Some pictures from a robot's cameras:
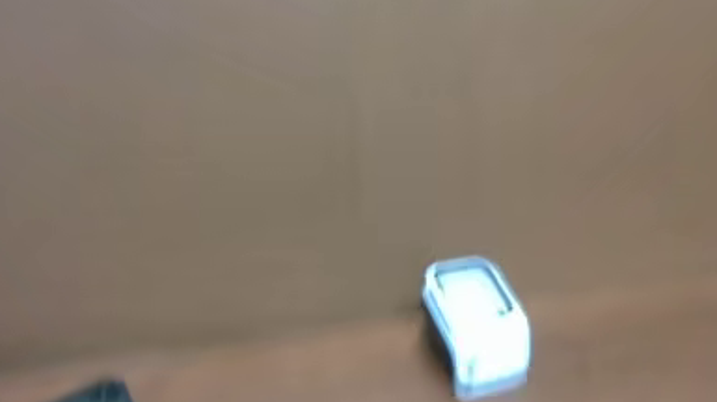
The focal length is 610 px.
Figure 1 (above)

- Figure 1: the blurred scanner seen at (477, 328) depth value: 25.0 in
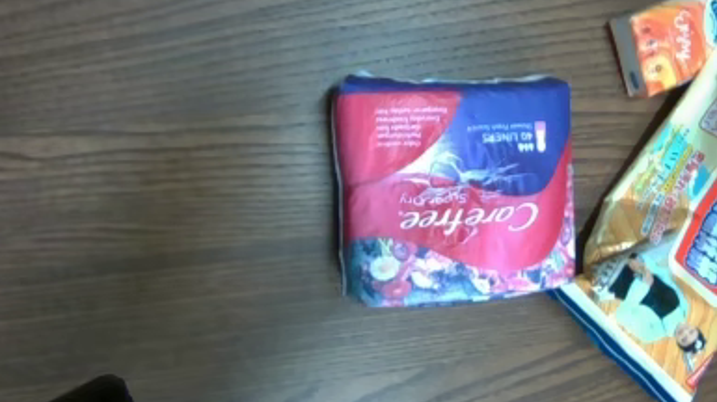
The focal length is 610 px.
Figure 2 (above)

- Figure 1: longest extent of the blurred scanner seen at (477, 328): 6.2 in
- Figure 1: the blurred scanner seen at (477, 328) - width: 3.9 in
